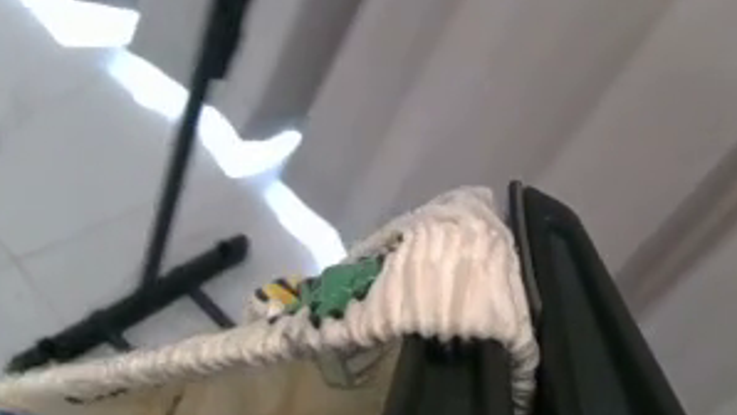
Say the depth of the surface at (290, 263). Measure in meters. Just the number.
1.32

Please determine how far apart the surface at (290, 263) and the surface at (315, 72) are. Measure in meters. Just the number.
0.31

How far apart are the surface at (688, 11) and the surface at (379, 6) in real space, point to point (meters)? Just the number.
0.45

How far away from the viewer does the surface at (315, 72) sit (meters)? Just the number.
1.28

How far apart, point to point, are the surface at (411, 188) and the surface at (11, 82) (meters)? Just the number.
0.67

Say the depth of the surface at (688, 11). Measure in meters. Just the number.
0.86

